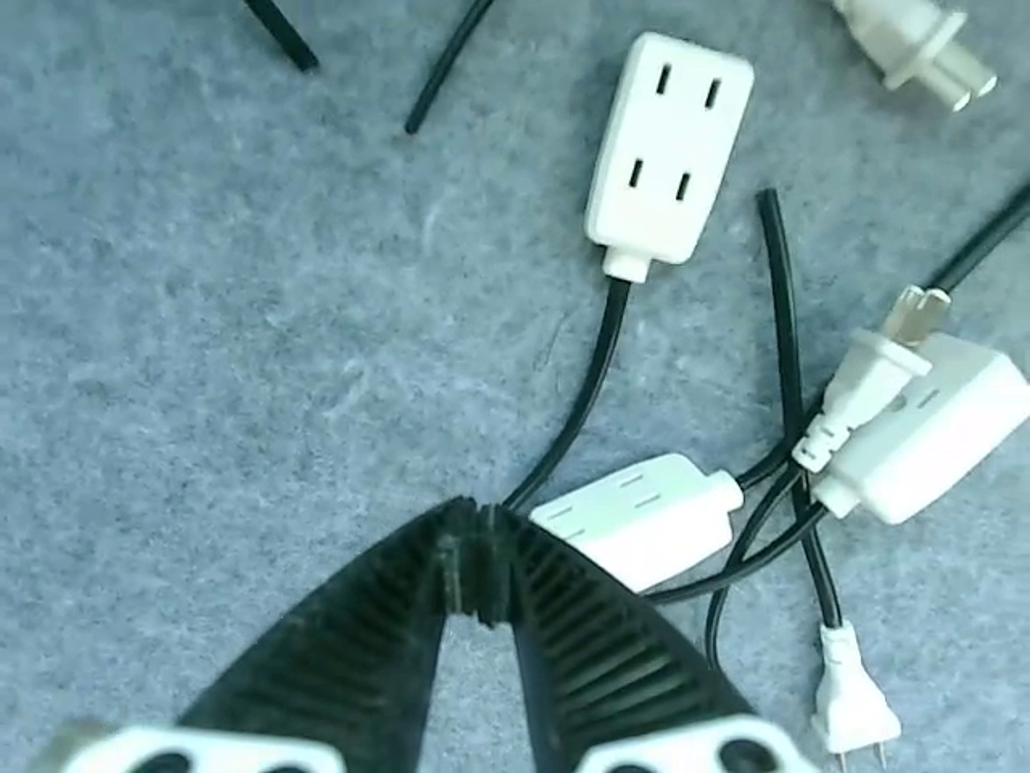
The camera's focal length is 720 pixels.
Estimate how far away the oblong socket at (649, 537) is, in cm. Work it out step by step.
Physical size ≈ 3.4 cm
Opposite edges: (619, 471), (668, 578)
Apparent size = sqrt((668 - 619)^2 + (578 - 471)^2) = 118 px
Distance from the camera = focal length * physical size / apparent size = 720 * 3.4 / 118 = 20.7 cm
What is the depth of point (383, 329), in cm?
20.2
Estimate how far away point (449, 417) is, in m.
0.21
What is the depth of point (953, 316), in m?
0.21
